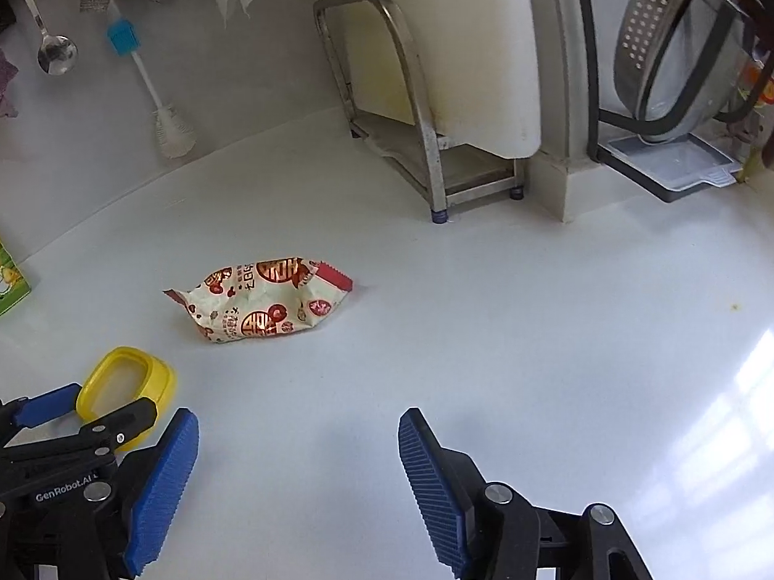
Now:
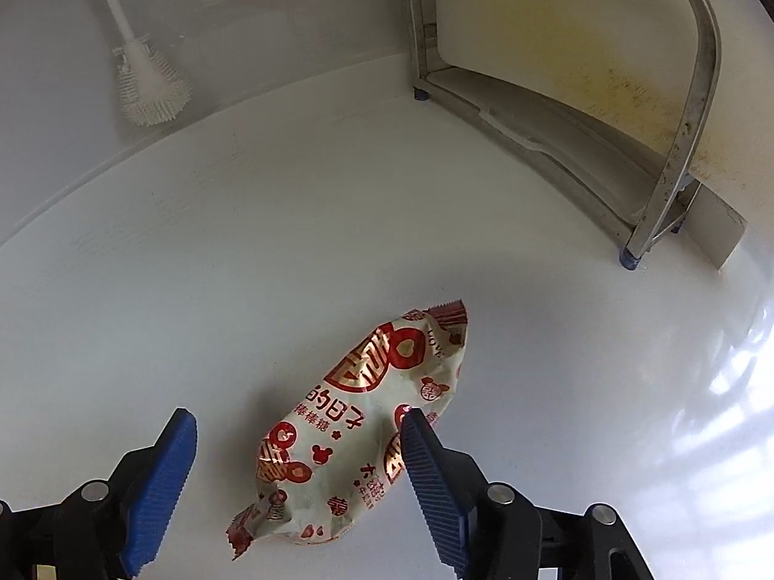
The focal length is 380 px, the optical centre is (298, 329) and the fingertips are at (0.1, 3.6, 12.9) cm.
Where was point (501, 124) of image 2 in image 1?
[374, 143]
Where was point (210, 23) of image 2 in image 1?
[207, 96]
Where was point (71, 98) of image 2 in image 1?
[128, 138]
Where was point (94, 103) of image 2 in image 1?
[141, 142]
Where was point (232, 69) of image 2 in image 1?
[223, 124]
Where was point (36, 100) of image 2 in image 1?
[108, 137]
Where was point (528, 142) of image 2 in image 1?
[384, 151]
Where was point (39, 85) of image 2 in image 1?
[110, 129]
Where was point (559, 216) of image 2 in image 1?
[399, 197]
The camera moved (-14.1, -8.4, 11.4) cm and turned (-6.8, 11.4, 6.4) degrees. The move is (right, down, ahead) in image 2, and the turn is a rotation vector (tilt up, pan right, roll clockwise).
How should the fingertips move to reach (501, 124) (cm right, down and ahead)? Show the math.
In image 1: (374, 143)
Lens distortion: too large to triangulate
Depth ≈ 19.2 cm
Right of the camera ≈ 13.0 cm
Down from the camera ≈ -13.2 cm
Offset = (right, down, depth) - fingertips = (13.0, -13.2, 19.2) - (0.1, 3.6, 12.9) = (12.9, -16.8, 6.3) cm
Would closing now pinch that exact spot? no
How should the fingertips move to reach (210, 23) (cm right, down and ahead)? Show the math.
In image 1: (207, 96)
Lens distortion: too large to triangulate
Depth ≈ 18.0 cm
Right of the camera ≈ -5.6 cm
Down from the camera ≈ -19.7 cm
Offset = (right, down, depth) - fingertips = (-5.6, -19.7, 18.0) - (0.1, 3.6, 12.9) = (-5.7, -23.3, 5.1) cm
Would closing now pinch that exact spot? no
